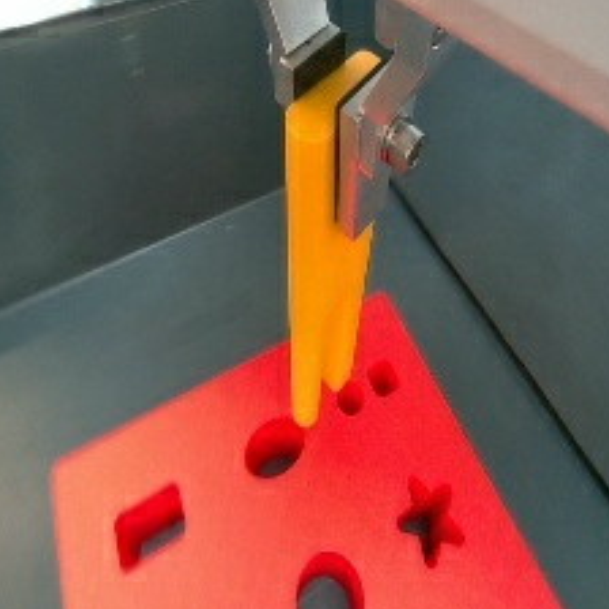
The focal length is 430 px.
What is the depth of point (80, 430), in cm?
30.3
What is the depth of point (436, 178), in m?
0.408
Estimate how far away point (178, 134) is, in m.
0.358
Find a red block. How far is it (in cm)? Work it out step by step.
Pixel: (175, 515)
Opposite edges: (61, 460), (477, 460)
Apparent size = 477 − 61 = 416 px
Physical size ≈ 24.6 cm
Distance = focal length × physical size / apparent size = 430 × 24.6 / 416 = 25.4 cm
